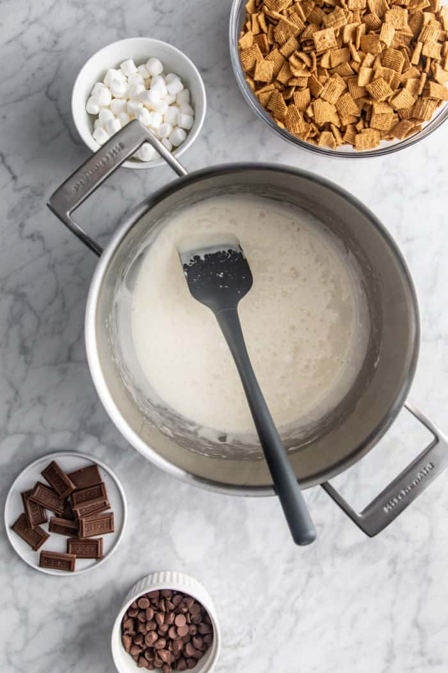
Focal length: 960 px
### Could you estimate how far the pile of mini marshmallows located at x=141, y=105 is from the camera, in cm? No need to be exact.
around 82 cm

### Do you know how wide the white plate located at x=56, y=538 is, in cm? No need to be exact.
around 11 cm

### Camera distance of the chocolate bar piece located at x=57, y=480, in cm? No need to be exact.
around 85 cm

### check: width of the pile of chocolate chips located at x=166, y=631 < 4.5 cm? Yes or no?
no

### How wide is the white ceramic bowl located at x=139, y=58 where the fingers would close on it, in cm? No need to be exact.
around 11 cm

### Okay, and how long is the chocolate bar piece located at x=57, y=480, in cm? No need to be exact.
around 3 cm

### How wide do my fingers need to spread to hold the pile of mini marshmallows located at x=141, y=105, in cm? No need to be exact.
around 9 cm

### Is the chocolate bar piece located at x=57, y=480's width bigger than 4 cm? Yes or no?
no

